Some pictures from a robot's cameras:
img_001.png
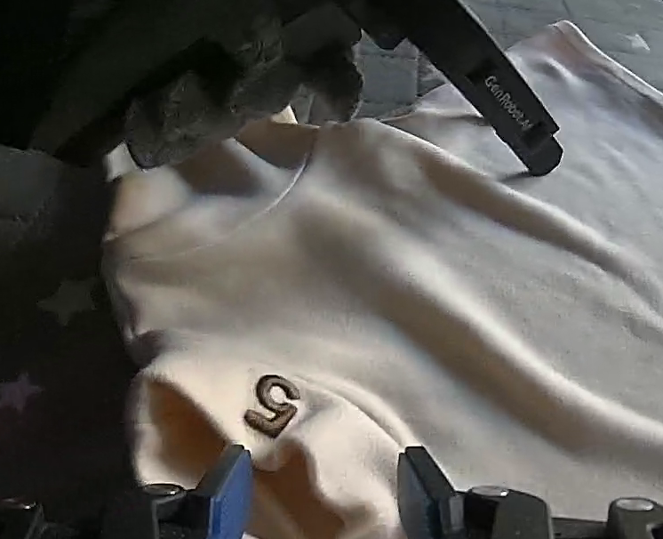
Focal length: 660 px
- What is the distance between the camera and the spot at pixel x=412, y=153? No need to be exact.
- approximately 0.28 m
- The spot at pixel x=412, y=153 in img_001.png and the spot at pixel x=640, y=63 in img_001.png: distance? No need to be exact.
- approximately 0.22 m
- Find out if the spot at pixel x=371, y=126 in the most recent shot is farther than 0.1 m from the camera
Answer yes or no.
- yes
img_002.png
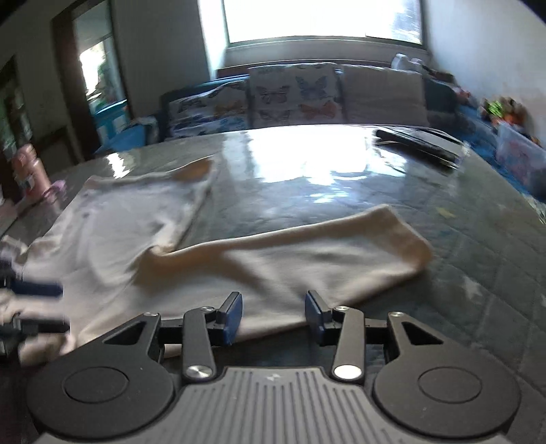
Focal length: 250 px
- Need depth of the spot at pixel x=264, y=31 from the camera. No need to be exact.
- approximately 1.88 m
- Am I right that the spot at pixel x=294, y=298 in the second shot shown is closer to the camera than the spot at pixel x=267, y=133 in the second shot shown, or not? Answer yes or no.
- yes
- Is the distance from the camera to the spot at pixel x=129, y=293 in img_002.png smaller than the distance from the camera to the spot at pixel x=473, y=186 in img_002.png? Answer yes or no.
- yes
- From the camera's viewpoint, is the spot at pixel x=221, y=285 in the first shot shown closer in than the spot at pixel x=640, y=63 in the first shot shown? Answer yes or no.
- yes
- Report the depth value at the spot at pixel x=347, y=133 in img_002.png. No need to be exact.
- approximately 0.44 m
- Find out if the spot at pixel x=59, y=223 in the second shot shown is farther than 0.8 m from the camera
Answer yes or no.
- no
